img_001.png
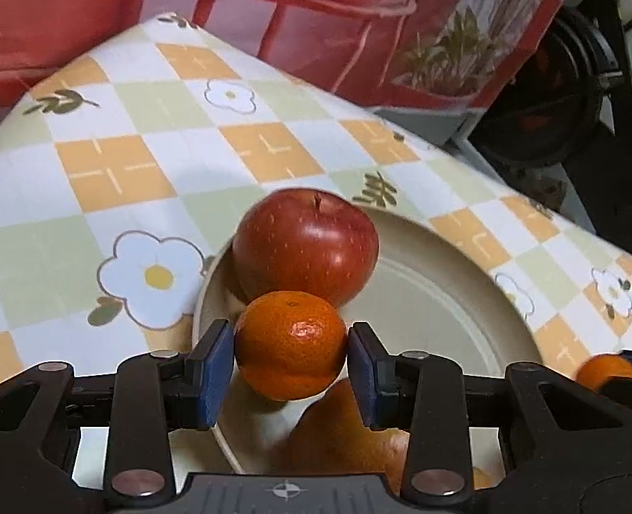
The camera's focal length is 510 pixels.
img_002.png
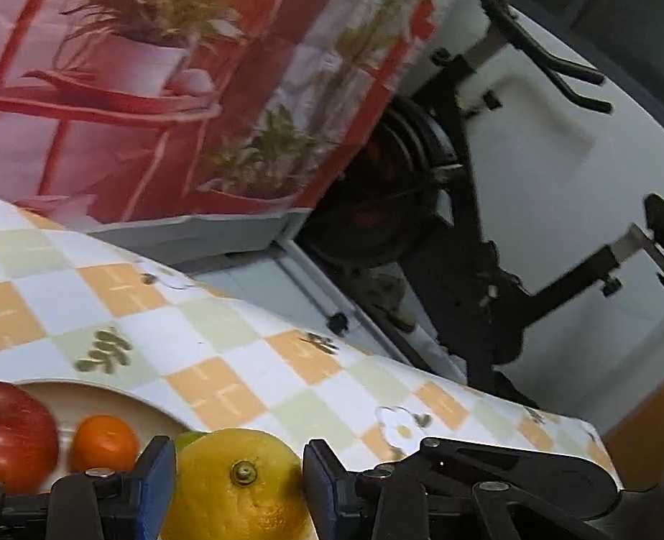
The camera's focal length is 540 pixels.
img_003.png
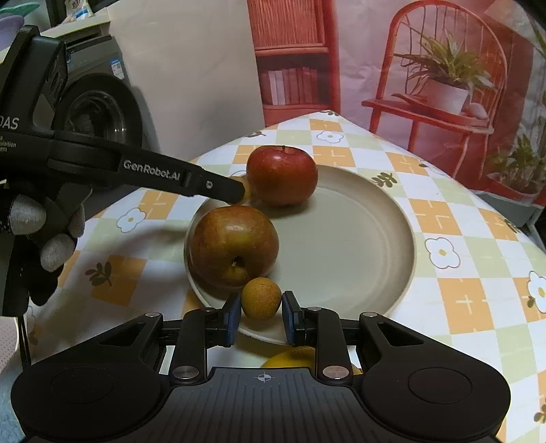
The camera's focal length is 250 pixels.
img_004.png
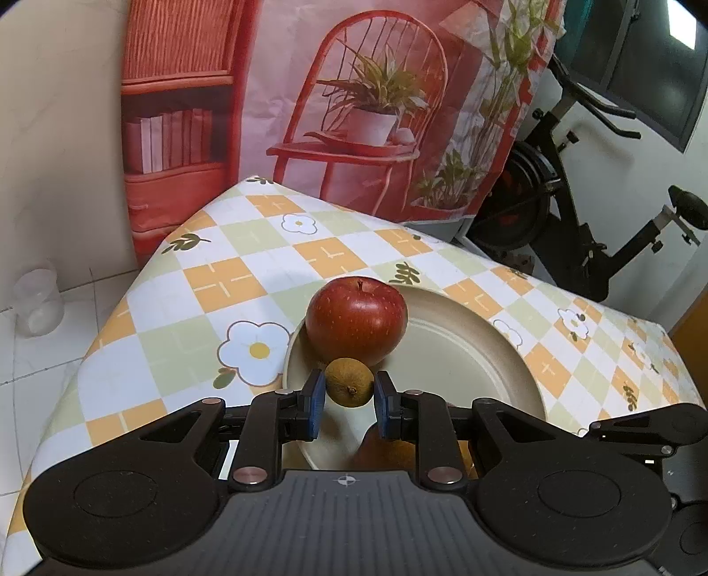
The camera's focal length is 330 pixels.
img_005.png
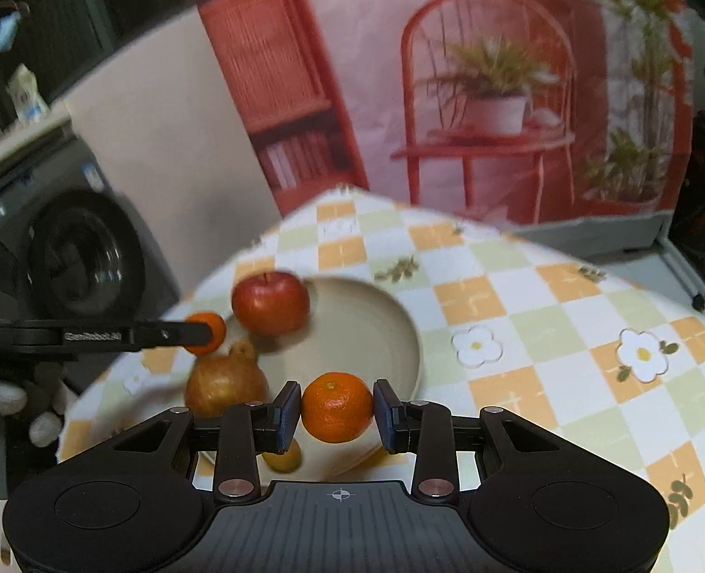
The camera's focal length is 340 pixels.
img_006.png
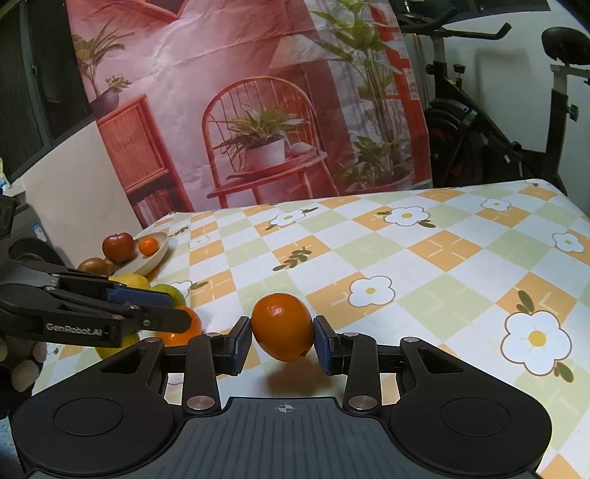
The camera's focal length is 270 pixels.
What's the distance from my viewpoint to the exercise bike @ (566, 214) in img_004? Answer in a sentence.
The camera sees the exercise bike @ (566, 214) in img_004 at a depth of 106.4 centimetres.
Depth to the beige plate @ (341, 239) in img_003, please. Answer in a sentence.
From the lens, the beige plate @ (341, 239) in img_003 is about 22.2 centimetres away.
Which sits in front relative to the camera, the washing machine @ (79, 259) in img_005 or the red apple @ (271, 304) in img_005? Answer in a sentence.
Between the washing machine @ (79, 259) in img_005 and the red apple @ (271, 304) in img_005, the lens is nearest to the red apple.
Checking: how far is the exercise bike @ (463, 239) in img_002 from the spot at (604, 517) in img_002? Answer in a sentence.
A straight line from the exercise bike @ (463, 239) in img_002 to the spot at (604, 517) in img_002 would be 120.5 centimetres long.
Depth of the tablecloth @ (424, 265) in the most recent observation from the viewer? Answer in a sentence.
The tablecloth @ (424, 265) in the most recent observation sits 22.0 centimetres from the camera.
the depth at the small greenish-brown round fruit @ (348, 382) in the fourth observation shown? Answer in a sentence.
The camera is separated from the small greenish-brown round fruit @ (348, 382) in the fourth observation shown by 14.8 centimetres.
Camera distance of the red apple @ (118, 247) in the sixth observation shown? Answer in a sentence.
The estimated depth of the red apple @ (118, 247) in the sixth observation shown from the camera is 44.7 centimetres.
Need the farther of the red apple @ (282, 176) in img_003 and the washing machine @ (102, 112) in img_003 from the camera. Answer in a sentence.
Between the red apple @ (282, 176) in img_003 and the washing machine @ (102, 112) in img_003, the greater distance from the camera belongs to the washing machine.
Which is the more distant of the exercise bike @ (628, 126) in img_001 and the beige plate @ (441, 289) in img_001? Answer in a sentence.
From the camera's viewpoint, the farther of the exercise bike @ (628, 126) in img_001 and the beige plate @ (441, 289) in img_001 is the exercise bike.
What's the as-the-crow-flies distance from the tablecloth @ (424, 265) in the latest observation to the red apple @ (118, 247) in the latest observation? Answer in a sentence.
The Euclidean distance from the tablecloth @ (424, 265) in the latest observation to the red apple @ (118, 247) in the latest observation measures 48.8 centimetres.
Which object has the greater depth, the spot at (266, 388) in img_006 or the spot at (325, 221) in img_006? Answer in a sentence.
Out of the spot at (266, 388) in img_006 and the spot at (325, 221) in img_006, the one further from the camera is the spot at (325, 221) in img_006.
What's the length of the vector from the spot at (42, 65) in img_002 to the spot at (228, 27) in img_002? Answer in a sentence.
The spot at (228, 27) in img_002 lies at a distance from the spot at (42, 65) in img_002 of about 30.0 centimetres.
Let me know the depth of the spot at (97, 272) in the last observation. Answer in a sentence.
In camera coordinates, the spot at (97, 272) in the last observation has a depth of 37.2 centimetres.
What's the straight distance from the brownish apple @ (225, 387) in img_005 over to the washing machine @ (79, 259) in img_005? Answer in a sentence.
The estimated distance from the washing machine @ (79, 259) in img_005 to the brownish apple @ (225, 387) in img_005 is 113.5 centimetres.
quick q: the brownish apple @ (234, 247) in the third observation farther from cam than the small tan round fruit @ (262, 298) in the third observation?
Yes
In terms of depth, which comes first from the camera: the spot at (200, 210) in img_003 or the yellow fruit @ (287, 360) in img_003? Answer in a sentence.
Looking at the spot at (200, 210) in img_003 and the yellow fruit @ (287, 360) in img_003, what sits nearer the lens is the yellow fruit @ (287, 360) in img_003.
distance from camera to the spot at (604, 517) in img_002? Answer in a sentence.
Looking through the camera, the spot at (604, 517) in img_002 is about 16.4 centimetres away.
